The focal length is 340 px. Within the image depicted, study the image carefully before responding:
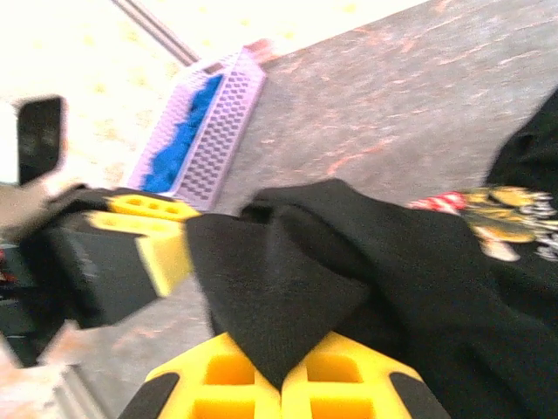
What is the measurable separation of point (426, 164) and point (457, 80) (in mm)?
111

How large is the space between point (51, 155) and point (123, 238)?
7.0 cm

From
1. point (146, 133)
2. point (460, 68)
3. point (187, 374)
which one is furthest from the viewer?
point (146, 133)

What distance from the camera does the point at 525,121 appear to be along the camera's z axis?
0.32 m

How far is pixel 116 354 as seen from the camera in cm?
59.3

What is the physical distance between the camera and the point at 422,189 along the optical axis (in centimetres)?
35.4

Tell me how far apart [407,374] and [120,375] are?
0.62 meters

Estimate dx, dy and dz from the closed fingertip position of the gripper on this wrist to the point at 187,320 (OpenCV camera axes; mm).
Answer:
(-141, 135, 412)

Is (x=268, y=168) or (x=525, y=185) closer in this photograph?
(x=525, y=185)

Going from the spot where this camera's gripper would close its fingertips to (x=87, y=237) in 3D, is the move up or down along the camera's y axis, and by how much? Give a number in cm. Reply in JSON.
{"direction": "up", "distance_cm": 2.0}

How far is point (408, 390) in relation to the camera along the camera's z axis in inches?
2.27

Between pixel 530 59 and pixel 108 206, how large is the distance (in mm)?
408

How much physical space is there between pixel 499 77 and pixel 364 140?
0.513 ft

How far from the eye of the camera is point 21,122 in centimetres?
15.4

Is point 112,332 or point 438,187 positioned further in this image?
point 112,332

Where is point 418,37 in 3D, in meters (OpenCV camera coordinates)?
(0.185, -0.230, 0.460)

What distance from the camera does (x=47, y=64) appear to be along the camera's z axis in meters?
0.64

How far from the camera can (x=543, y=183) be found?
251mm

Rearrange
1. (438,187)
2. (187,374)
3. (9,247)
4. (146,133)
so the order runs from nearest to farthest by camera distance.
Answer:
(187,374) < (9,247) < (438,187) < (146,133)

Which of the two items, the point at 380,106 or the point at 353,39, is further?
the point at 353,39

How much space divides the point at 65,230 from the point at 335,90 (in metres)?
0.45

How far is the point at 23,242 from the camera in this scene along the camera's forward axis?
0.15 m

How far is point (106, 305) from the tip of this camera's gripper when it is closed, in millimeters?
124

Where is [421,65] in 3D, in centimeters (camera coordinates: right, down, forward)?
(17.8, -18.0, 43.4)

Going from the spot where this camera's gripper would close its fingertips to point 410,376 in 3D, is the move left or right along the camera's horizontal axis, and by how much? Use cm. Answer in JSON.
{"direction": "right", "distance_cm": 2.3}

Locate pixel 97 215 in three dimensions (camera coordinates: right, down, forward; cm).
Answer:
(-9.8, 0.5, 18.0)

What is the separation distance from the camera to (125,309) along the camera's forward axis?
177mm
